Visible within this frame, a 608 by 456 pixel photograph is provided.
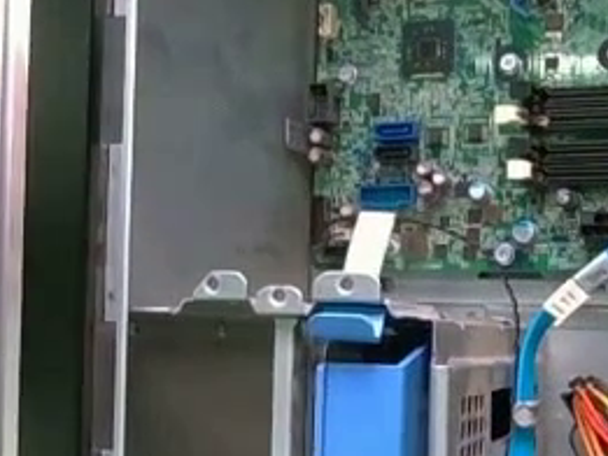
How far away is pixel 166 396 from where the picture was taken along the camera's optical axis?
292 mm

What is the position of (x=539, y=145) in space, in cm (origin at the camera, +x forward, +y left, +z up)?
(34.0, -8.7, 3.1)

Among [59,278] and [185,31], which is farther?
[185,31]

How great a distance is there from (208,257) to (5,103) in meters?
0.214

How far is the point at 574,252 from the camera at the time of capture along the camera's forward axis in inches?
13.33

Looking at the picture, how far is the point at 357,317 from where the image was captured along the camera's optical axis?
0.215m

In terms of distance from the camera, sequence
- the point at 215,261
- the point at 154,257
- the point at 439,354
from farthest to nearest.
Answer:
the point at 215,261, the point at 154,257, the point at 439,354

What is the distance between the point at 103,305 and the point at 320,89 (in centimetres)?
17.2

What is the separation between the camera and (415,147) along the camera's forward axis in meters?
0.367

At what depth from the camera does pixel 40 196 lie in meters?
0.244

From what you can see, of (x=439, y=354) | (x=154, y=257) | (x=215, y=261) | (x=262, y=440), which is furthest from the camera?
(x=262, y=440)

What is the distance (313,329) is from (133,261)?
8.9 cm

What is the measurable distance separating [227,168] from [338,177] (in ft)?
0.203

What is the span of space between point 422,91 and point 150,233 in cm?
13.3

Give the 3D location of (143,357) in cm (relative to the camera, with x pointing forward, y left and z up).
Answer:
(27.9, 4.7, -3.9)

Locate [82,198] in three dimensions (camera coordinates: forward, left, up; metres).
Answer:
(0.238, 0.054, 0.007)

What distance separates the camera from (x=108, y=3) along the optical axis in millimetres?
248

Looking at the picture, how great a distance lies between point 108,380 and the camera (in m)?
0.238

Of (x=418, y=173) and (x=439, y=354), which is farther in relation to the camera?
(x=418, y=173)

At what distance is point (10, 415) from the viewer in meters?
0.468

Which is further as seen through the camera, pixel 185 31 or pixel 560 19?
pixel 560 19

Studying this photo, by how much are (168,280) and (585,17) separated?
0.183 meters

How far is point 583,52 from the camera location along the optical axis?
346 millimetres
